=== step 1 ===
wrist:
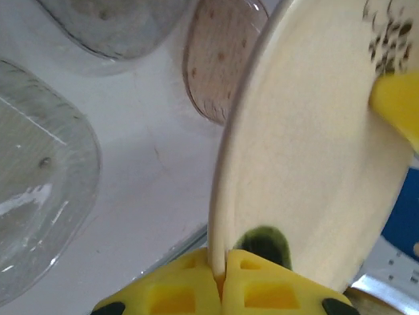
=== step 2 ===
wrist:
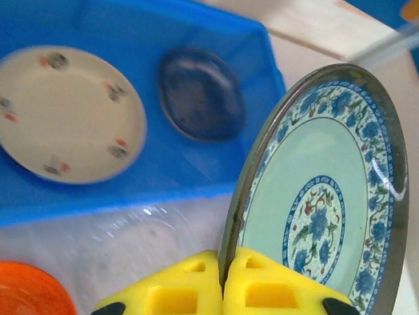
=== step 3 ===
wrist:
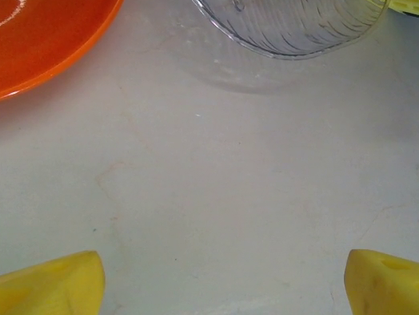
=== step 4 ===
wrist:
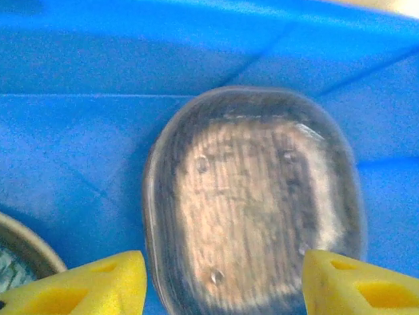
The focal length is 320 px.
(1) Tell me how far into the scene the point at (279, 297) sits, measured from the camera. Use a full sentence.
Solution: From where the picture was taken, the point at (279, 297) is about 194mm away.
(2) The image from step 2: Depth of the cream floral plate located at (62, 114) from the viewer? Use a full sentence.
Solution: The range from the camera to the cream floral plate located at (62, 114) is 337mm.
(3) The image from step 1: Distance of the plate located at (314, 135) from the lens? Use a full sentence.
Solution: Along the camera's viewing axis, the plate located at (314, 135) is 125mm out.
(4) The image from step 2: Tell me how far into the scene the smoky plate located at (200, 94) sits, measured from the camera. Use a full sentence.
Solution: The camera sees the smoky plate located at (200, 94) at a depth of 461mm.
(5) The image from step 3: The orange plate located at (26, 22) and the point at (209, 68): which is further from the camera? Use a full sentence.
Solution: Looking at the orange plate located at (26, 22) and the point at (209, 68), the one further back is the point at (209, 68).
